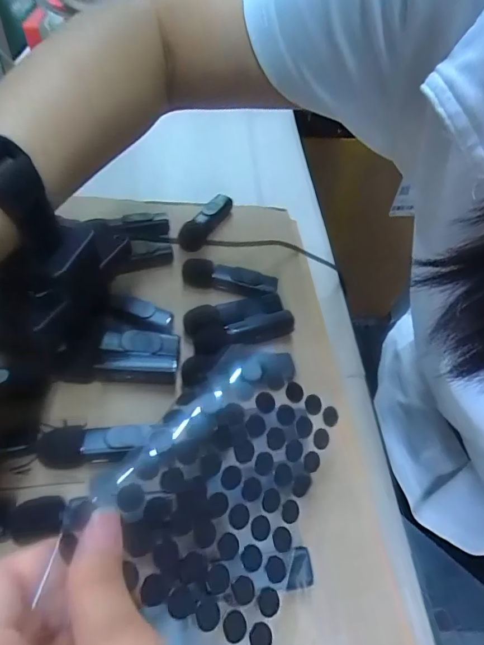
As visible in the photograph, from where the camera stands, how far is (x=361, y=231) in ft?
3.24

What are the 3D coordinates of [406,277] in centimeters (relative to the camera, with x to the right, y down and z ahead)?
(45.9, -12.6, 114.1)

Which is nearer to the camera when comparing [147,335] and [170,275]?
[147,335]

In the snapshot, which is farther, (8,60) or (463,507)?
(8,60)

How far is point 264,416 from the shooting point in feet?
0.60

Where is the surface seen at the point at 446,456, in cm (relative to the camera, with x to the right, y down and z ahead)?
(16.9, 11.1, 33.7)

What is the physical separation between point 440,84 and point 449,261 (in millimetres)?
70

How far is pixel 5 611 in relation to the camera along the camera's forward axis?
10.8cm

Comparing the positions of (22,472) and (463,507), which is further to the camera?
(463,507)

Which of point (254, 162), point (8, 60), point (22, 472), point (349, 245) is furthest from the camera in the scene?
point (349, 245)

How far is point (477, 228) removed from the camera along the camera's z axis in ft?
0.53

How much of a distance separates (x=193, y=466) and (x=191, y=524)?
0.02m

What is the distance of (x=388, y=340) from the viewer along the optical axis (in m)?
0.43

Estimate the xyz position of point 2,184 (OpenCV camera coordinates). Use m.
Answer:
(-0.086, -0.050, 0.146)

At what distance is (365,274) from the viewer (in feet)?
3.60

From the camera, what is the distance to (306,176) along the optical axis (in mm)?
432

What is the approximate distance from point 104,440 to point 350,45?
8.76 inches

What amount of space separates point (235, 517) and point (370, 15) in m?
0.23

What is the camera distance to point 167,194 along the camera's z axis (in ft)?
1.28

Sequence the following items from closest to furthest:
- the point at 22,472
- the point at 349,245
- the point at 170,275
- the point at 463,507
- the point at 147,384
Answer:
the point at 22,472 → the point at 147,384 → the point at 170,275 → the point at 463,507 → the point at 349,245

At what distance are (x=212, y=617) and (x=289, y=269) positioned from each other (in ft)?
0.75

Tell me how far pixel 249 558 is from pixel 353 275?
0.99m

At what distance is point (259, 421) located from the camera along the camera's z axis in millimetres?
181
